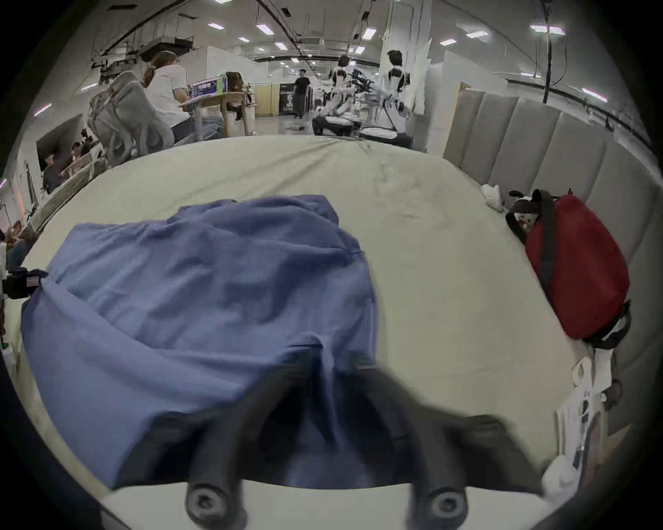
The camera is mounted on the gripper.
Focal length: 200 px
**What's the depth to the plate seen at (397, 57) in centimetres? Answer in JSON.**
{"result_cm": null}

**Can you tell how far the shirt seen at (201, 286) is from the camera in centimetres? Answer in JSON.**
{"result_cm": 13.9}

